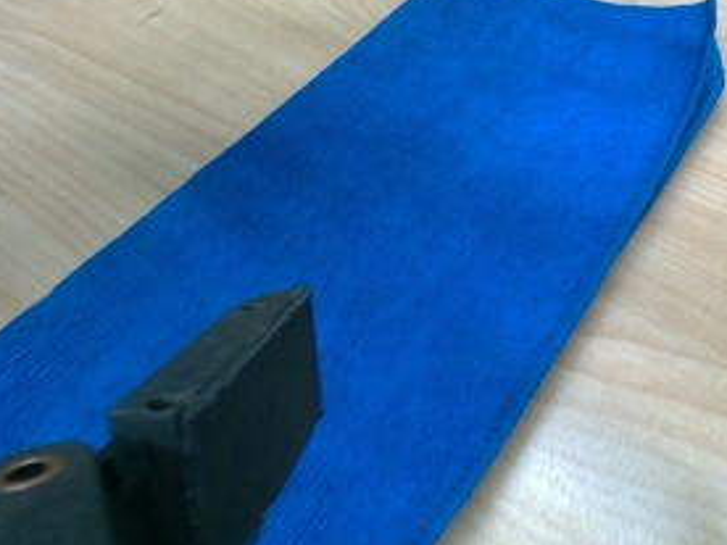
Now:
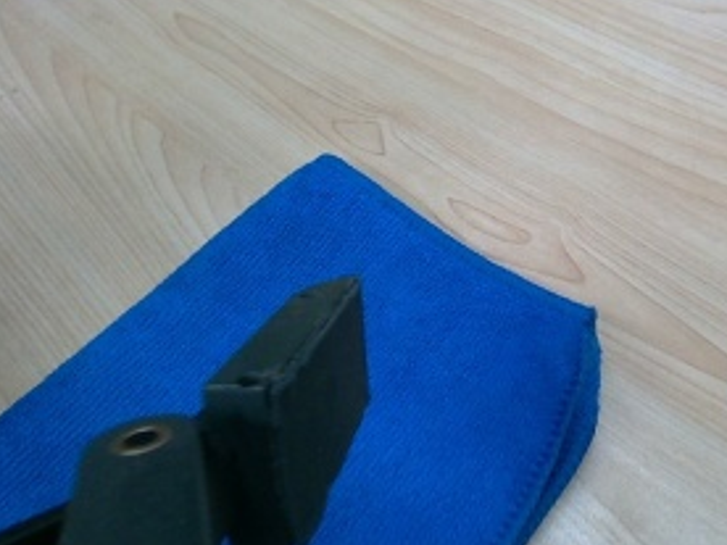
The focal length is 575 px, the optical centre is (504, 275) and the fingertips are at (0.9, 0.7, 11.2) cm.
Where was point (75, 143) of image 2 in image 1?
out of view
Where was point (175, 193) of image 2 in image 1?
[340, 12]
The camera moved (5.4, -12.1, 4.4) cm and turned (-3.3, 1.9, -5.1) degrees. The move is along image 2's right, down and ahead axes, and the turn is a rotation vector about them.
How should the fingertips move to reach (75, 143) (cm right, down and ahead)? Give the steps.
Match in image 1: out of view, so can't triangulate
Depth ≈ 24.5 cm
Right of the camera ≈ -18.5 cm
Down from the camera ≈ -5.7 cm
Offset = (right, down, depth) - fingertips = (-18.5, -5.7, 24.5) - (0.9, 0.7, 11.2) = (-19.4, -6.4, 13.3) cm
Between the fingers? no
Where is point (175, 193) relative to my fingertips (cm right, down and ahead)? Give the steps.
Match in image 1: (340, 12)
Lens distortion: small
With the camera's turn undone = (340, 12) rotated by (3.3, -1.9, 5.1) degrees = (341, -47)
Disparity in y = -47 - 193 = -240 px
Pixels from centre = -47 - 275 = -322 px
Depth = (focal length × move down - pixels from centre × move ahead) / disparity = (575 × (-12.1) - (-322) × 4.4) / (-240) = (-6957.5 - (-1416.8)) / (-240) = -5540.7 / (-240) = 23.1 cm
Right of the camera ≈ -13.4 cm
Down from the camera ≈ -3.3 cm
Offset = (right, down, depth) - fingertips = (-13.4, -3.3, 23.1) - (0.9, 0.7, 11.2) = (-14.3, -4.0, 11.9) cm
Between the fingers? no
